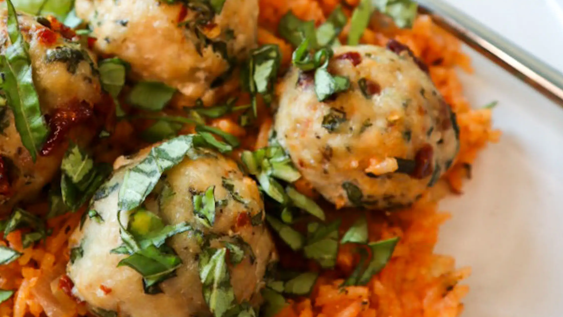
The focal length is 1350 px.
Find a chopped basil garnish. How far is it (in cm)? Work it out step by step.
Position in the image: (23, 95)
Endpoints: (16, 29), (37, 157)
Size in pixels = sqrt((37 - 16)^2 + (157 - 29)^2) = 130 px
Actual size: about 3.1 cm
Distance = focal length * actual size / size in pixels = 1350 * 3.1 / 130 = 32.2 cm
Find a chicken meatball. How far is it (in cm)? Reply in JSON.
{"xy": [197, 243], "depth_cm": 30.3}
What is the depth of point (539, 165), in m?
0.371
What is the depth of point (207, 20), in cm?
34.4
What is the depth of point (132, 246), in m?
0.304
